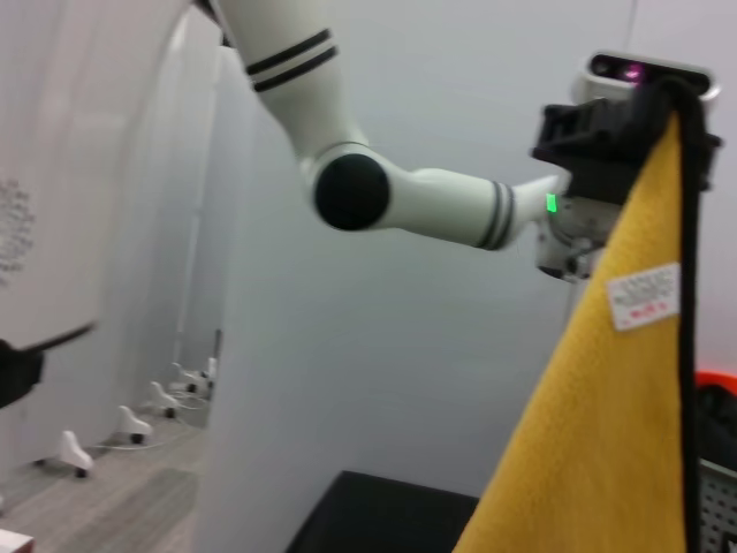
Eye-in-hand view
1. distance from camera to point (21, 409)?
Roughly 201.0 cm.
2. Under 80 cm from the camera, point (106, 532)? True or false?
False.
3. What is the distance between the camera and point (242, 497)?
It's about 82.6 cm away.
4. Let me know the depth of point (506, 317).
77.3 cm from the camera.
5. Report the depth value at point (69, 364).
Estimated at 219.4 cm.
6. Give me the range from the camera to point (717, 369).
Looks like 75.3 cm.
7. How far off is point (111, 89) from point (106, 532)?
I'd say 189.5 cm.
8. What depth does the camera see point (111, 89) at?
Looks like 32.0 cm.
